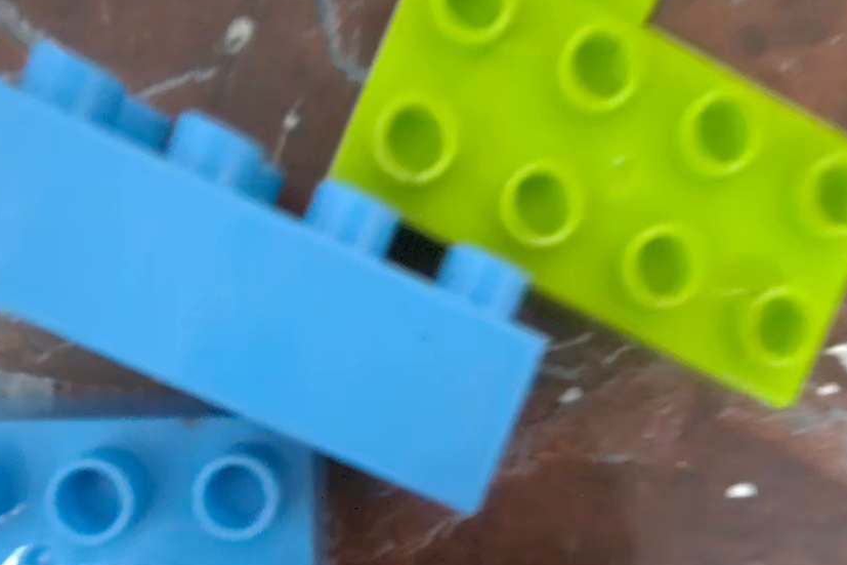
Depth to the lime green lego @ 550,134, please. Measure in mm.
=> That's 82 mm.
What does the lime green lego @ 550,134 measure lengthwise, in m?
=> around 0.063 m
